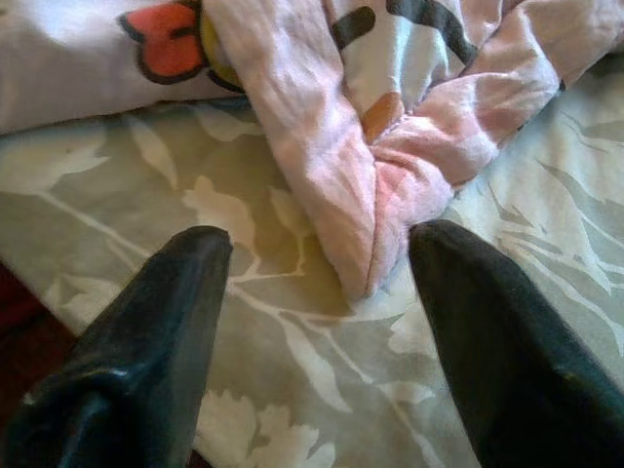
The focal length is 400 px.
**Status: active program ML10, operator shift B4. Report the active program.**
ML10

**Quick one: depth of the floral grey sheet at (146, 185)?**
~184 mm

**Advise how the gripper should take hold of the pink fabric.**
Pinch the pointed corner gently.

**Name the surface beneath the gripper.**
It is a greyish-green cloth with a pale leaf and flower pattern.

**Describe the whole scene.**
Two dark gripper fingers reach in from the bottom of the view, one on each side of a pointed corner of pink fabric. The fabric has a printed design and lies on a patterned cloth, with more printed fabric at the top left. A dark reddish area shows at the lower left edge.

